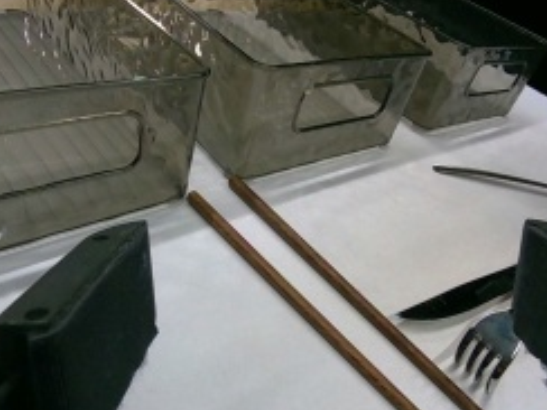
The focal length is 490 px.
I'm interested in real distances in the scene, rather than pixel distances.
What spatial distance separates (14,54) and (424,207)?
0.303 m

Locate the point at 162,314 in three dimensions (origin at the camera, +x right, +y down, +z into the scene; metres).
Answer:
(-0.048, 0.047, 0.211)

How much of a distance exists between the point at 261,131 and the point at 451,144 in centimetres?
20.5

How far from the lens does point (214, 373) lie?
19.5 cm

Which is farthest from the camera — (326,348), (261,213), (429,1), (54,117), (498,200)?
(429,1)

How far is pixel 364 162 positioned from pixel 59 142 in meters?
0.210

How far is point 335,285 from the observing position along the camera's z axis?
24.7 cm

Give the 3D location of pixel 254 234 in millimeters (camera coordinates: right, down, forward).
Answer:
(-10, 16, 264)

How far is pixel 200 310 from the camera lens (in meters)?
0.218

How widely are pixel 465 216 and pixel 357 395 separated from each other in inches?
6.84

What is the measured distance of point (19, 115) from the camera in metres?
0.182

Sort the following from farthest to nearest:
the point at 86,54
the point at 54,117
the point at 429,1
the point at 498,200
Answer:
the point at 429,1 > the point at 498,200 > the point at 86,54 > the point at 54,117

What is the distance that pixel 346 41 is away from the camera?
39.1cm

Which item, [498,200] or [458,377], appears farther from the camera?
[498,200]

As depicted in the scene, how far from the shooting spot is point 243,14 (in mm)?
492

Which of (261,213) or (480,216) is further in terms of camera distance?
(480,216)

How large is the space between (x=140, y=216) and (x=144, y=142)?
4.5 cm

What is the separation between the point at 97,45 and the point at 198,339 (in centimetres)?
20.6

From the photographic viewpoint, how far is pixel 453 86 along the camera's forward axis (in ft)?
1.255

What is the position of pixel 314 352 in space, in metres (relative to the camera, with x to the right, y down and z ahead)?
(0.019, 0.066, 0.214)

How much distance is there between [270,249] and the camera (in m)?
0.258

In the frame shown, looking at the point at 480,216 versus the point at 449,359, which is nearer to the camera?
the point at 449,359

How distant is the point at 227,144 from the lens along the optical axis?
0.289 m
